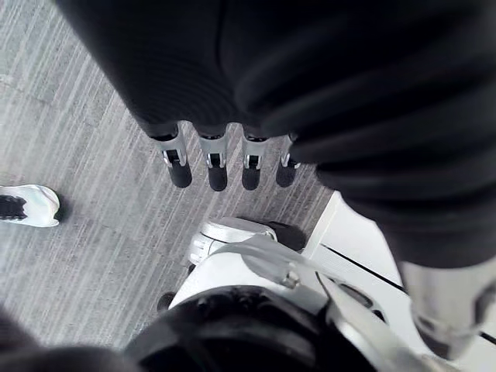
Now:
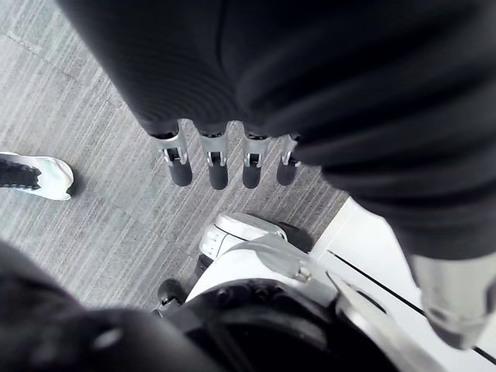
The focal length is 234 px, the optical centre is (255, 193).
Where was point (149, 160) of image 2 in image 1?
[133, 176]
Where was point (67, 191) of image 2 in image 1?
[55, 217]
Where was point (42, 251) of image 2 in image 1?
[36, 280]
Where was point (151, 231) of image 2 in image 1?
[143, 246]
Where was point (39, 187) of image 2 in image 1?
[25, 216]
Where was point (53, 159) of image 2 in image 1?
[36, 186]
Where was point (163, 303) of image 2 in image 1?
hidden
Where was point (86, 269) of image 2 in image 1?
[82, 293]
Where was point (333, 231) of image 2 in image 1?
[324, 224]
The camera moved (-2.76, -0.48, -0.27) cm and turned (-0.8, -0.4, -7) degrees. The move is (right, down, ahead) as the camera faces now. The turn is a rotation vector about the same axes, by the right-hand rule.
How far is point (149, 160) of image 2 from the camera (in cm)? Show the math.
Same point in image 1: (133, 176)
Lens distortion: small
With the camera's turn undone = (133, 176) rotated by (0.8, 0.4, 7) degrees = (138, 158)
Parallax in x = 138 - 149 = -11 px
Pixels from centre = 138 - 255 = -117 px
Depth = (focal length * move right - pixels from centre * move ahead) / parallax = (234 * (-2.76) - (-117) * (-0.27)) / (-11) = (-645.84 - 31.59) / (-11) = -677.43 / (-11) = 61.6 cm
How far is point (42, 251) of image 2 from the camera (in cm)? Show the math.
Same point in image 1: (36, 280)
Lens distortion: small
With the camera's turn undone = (36, 280) rotated by (0.8, 0.4, 7) degrees = (31, 249)
Parallax in x = 31 - 42 = -11 px
Pixels from centre = 31 - 255 = -224 px
Depth = (focal length * move right - pixels from centre * move ahead) / parallax = (234 * (-2.76) - (-224) * (-0.27)) / (-11) = (-645.84 - 60.48) / (-11) = -706.32 / (-11) = 64.2 cm
